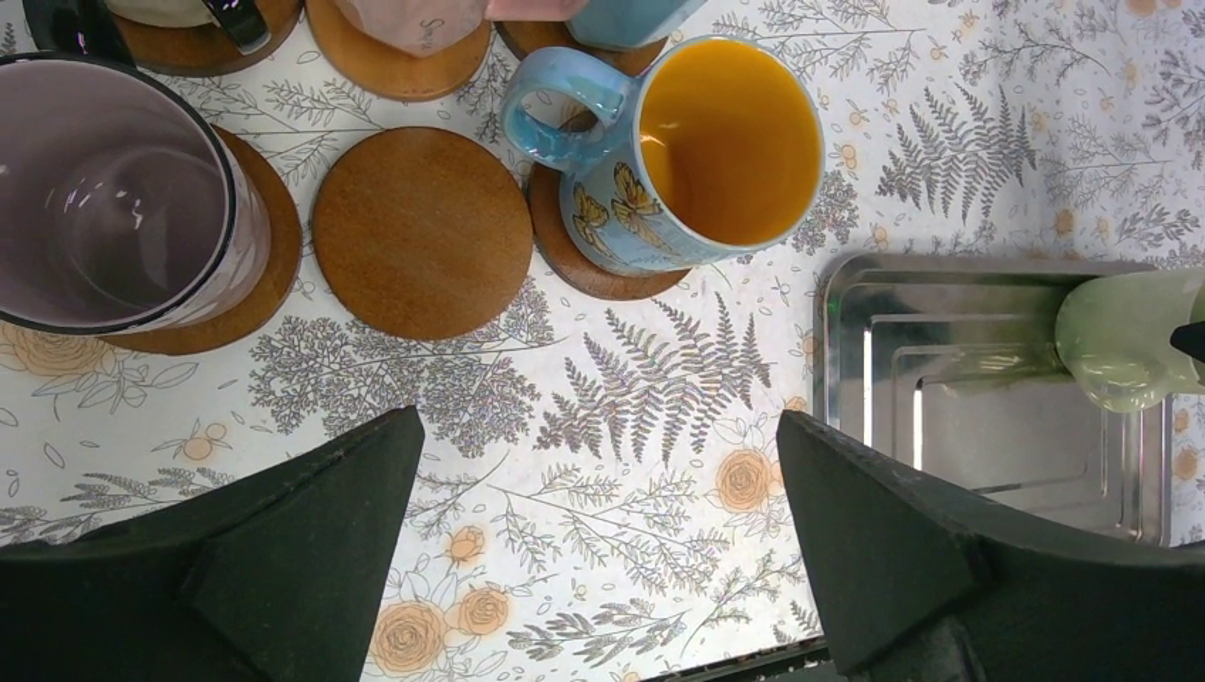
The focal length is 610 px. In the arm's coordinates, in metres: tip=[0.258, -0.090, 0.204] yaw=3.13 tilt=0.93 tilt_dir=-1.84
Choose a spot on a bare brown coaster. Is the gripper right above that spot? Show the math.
Bare brown coaster: pixel (419, 220)
Spot straight below the gripper: (484, 386)
Gap right in the image ≈ -0.035 m
Gap up in the image ≈ 0.086 m
Image right, in the arm's axes = (cos(yaw), sin(yaw)) = (cos(3.13), sin(3.13)) = (-1.000, 0.012)
Image up, in the arm's axes = (-sin(yaw), cos(yaw)) = (-0.012, -1.000)
Move = gap right · image right + gap up · image up = -0.035 · (-1.000, 0.012) + 0.086 · (-0.012, -1.000) = (0.034, -0.086) m
Target = tip + move = (0.258, -0.090) + (0.034, -0.086) = (0.292, -0.176) m
Distance to move = √(0.034² + (-0.086)²) = 0.092 m
Lined up (within 0.02 m)? 0.092 ≥ 0.02, so no
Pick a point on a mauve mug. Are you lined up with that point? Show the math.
Mauve mug: pixel (135, 233)
Spot straight below the gripper: (484, 386)
Gap right in the image ≈ -0.157 m
Gap up in the image ≈ 0.071 m
Image right, in the arm's axes = (cos(yaw), sin(yaw)) = (cos(3.13), sin(3.13)) = (-1.000, 0.012)
Image up, in the arm's axes = (-sin(yaw), cos(yaw)) = (-0.012, -1.000)
Move = gap right · image right + gap up · image up = -0.157 · (-1.000, 0.012) + 0.071 · (-0.012, -1.000) = (0.156, -0.073) m
Target = tip + move = (0.258, -0.090) + (0.156, -0.073) = (0.414, -0.163) m
Distance to move = √(0.156² + (-0.073)²) = 0.172 m
Lined up (within 0.02 m)? 0.172 ≥ 0.02, so no
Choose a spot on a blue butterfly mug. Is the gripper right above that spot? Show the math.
Blue butterfly mug: pixel (692, 171)
Spot straight below the gripper: (484, 386)
Gap right in the image ≈ 0.107 m
Gap up in the image ≈ 0.119 m
Image right, in the arm's axes = (cos(yaw), sin(yaw)) = (cos(3.13), sin(3.13)) = (-1.000, 0.012)
Image up, in the arm's axes = (-sin(yaw), cos(yaw)) = (-0.012, -1.000)
Move = gap right · image right + gap up · image up = 0.107 · (-1.000, 0.012) + 0.119 · (-0.012, -1.000) = (-0.108, -0.118) m
Target = tip + move = (0.258, -0.090) + (-0.108, -0.118) = (0.150, -0.208) m
Distance to move = √((-0.108)² + (-0.118)²) = 0.160 m
Lined up (within 0.02 m)? 0.160 ≥ 0.02, so no
